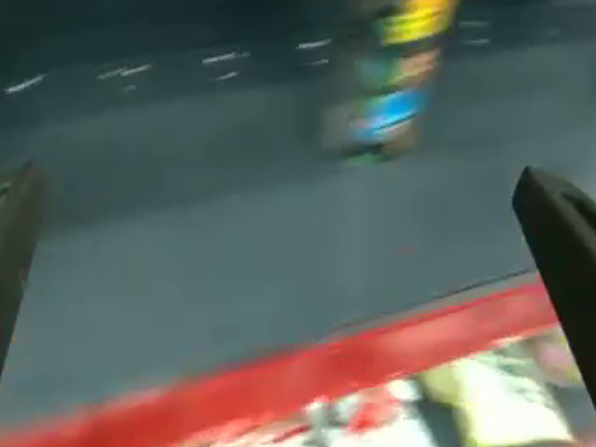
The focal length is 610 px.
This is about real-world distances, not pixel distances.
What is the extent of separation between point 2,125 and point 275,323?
31.0 cm

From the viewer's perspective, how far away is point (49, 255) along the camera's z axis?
39.9cm

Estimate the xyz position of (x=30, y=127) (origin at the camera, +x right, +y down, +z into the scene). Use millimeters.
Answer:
(-231, -84, 508)

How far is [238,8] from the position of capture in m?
0.537

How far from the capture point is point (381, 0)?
0.434 metres

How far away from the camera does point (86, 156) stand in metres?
0.484

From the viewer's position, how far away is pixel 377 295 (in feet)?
1.333

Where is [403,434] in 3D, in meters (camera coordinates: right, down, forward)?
(0.126, 0.256, 0.761)

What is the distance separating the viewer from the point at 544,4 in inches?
27.61

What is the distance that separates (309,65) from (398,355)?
0.320 meters

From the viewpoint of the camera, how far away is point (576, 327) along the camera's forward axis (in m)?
0.109

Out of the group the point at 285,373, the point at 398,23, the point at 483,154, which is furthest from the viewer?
the point at 483,154

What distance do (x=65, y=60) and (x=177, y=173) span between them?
142 millimetres

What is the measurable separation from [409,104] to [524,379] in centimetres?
52.8

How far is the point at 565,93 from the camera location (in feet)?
2.119

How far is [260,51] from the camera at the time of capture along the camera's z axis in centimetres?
57.2

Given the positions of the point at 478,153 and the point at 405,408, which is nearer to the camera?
the point at 478,153

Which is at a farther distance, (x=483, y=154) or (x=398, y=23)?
(x=483, y=154)

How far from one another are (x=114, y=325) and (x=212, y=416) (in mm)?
80

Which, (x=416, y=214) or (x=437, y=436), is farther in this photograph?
(x=437, y=436)

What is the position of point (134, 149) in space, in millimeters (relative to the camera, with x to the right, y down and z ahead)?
(-136, -62, 498)

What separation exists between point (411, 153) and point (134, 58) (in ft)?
0.836

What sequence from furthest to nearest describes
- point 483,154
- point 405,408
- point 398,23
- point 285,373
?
point 405,408 → point 483,154 → point 398,23 → point 285,373
